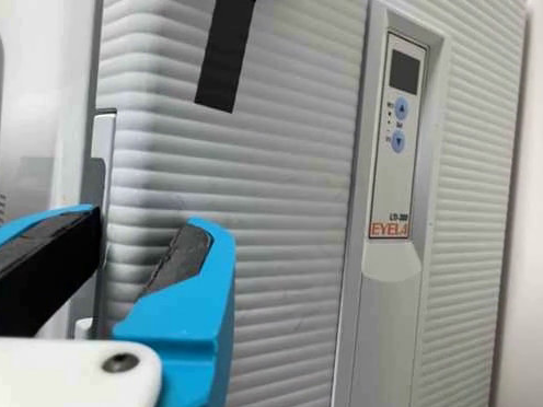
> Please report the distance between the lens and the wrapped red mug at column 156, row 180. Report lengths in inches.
Not visible.
> Depth estimate for the spot at column 506, row 2, please. Report lengths in inches.
11.7
> How far from the camera would you say the incubator door at column 275, row 204 is (inches)?
7.8
> Work out how far the spot at column 523, row 77 is from the camera's viewpoint. Report lengths in inches.
13.1
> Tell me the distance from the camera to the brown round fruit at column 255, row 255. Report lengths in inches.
Not visible.
